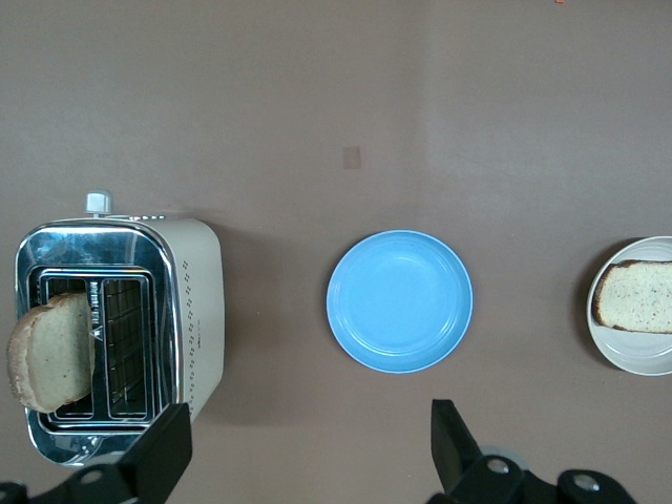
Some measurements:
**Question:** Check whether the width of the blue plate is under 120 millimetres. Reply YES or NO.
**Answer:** NO

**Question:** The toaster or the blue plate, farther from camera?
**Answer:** It would be the blue plate.

